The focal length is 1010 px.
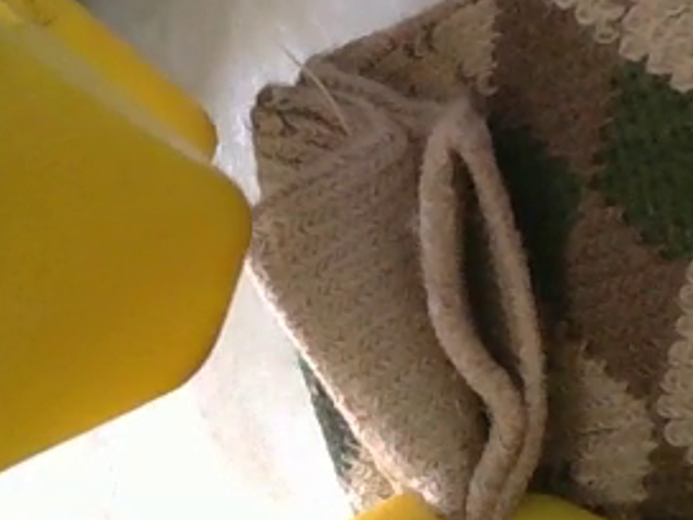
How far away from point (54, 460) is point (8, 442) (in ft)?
0.391

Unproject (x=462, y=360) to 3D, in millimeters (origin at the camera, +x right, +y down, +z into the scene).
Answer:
(10, 9, 87)

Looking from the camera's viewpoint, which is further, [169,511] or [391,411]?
[169,511]

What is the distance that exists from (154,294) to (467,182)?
0.100 feet

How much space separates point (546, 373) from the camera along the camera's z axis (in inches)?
3.44

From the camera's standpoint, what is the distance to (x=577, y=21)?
0.267 feet

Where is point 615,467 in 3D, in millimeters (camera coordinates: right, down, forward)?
(23, 18, 86)

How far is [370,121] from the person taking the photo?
0.093 meters

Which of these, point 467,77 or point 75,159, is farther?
point 467,77

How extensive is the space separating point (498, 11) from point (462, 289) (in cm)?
2.5

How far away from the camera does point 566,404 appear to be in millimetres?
89

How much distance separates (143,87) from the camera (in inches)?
4.28

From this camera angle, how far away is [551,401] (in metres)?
0.090

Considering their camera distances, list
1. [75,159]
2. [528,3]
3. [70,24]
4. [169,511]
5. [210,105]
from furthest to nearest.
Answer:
[169,511]
[210,105]
[70,24]
[528,3]
[75,159]

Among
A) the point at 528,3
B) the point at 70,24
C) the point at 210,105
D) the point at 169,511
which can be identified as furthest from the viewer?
the point at 169,511

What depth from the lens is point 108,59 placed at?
0.351ft

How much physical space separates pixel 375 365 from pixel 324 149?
2.1 cm

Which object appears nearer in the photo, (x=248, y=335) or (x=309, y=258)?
(x=309, y=258)

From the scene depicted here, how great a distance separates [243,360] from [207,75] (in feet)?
0.124

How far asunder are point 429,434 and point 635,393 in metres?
0.018

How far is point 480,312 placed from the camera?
3.50 inches

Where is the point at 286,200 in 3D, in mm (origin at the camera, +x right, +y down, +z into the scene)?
(-5, -6, 96)

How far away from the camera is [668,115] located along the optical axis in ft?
0.252
